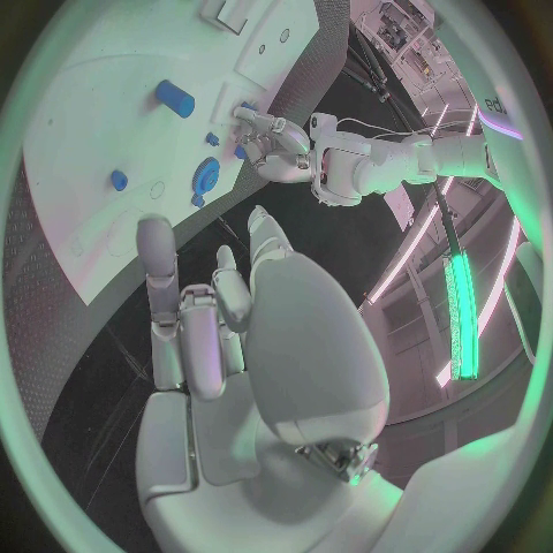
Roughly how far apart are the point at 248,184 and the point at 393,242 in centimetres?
111.4

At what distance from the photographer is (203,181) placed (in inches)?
9.24

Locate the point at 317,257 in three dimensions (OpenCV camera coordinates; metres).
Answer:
(0.322, -0.106, 1.049)

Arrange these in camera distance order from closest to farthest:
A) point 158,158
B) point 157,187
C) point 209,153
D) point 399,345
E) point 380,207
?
1. point 158,158
2. point 157,187
3. point 209,153
4. point 380,207
5. point 399,345

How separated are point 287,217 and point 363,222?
545 mm

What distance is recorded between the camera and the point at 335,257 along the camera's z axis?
103.9 cm

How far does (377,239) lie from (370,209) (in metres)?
0.18

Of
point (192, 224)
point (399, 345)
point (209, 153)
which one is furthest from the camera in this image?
point (399, 345)

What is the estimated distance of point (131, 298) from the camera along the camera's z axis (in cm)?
55.5

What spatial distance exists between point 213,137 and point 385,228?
1207 mm

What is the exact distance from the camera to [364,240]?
987 mm

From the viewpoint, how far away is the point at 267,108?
26.4 cm

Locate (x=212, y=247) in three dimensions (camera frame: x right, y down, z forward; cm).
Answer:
(-38.5, -15.5, 97.2)

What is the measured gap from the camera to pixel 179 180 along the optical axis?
19.6 centimetres

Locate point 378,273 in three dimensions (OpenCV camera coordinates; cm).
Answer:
(83.0, -1.8, 103.3)

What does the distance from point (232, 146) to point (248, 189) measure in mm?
298

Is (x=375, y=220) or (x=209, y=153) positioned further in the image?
(x=375, y=220)

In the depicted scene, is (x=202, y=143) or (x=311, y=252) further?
(x=311, y=252)

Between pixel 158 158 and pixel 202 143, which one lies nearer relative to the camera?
pixel 158 158

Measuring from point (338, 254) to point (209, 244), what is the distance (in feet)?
2.90

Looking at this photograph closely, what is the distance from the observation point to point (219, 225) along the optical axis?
1.06 m

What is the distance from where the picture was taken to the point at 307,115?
492 millimetres

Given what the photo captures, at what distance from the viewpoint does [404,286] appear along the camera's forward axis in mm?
2039
